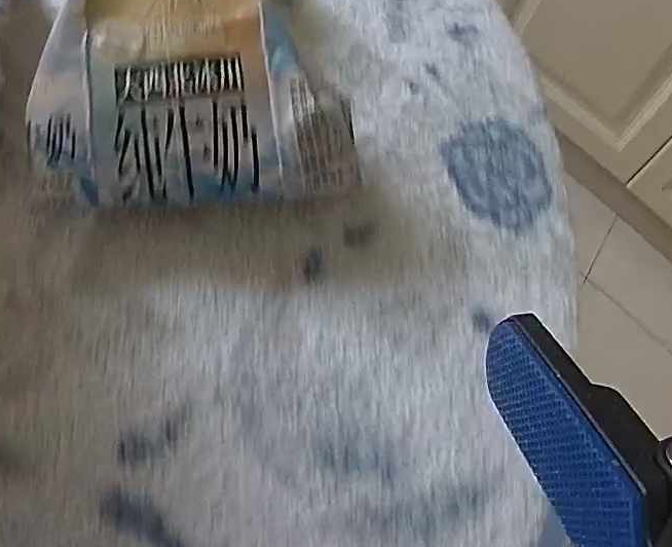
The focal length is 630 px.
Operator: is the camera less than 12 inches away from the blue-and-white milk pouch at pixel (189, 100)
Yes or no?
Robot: yes
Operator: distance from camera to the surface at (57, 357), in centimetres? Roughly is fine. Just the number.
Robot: 15
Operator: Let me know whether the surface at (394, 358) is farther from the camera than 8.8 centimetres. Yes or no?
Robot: yes
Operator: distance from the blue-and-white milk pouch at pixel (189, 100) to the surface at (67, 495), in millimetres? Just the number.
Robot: 98
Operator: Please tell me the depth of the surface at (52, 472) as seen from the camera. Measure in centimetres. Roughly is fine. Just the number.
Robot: 13
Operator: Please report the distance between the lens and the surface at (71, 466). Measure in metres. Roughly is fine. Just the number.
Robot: 0.14
